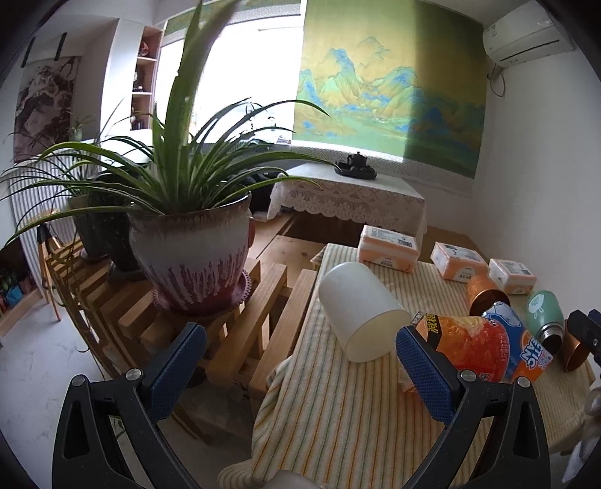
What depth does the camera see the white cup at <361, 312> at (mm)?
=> 198 millimeters.
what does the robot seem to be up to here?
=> probably tidying up the table
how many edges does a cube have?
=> 12 edges
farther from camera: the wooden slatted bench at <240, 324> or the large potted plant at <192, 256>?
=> The wooden slatted bench.
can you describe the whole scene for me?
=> it's a bright room with a window, a green and blue landscape shade and an air conditioner high on the white wall. a striped cloth in front holds packs, snack bags, cups and a white container on its side, while a leafy plant in a glazed pot sits on wooden slats to the left. farther back there's a table with a lacy white cloth and a dark teapot on it.
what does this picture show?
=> a gripper reaching over a striped tablecloth with a tipped-over white container, snack bags and cups on it, next to a potted plant on a wooden slatted stand.
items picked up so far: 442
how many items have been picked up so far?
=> 442 items
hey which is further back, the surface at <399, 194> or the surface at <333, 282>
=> The surface at <399, 194>.
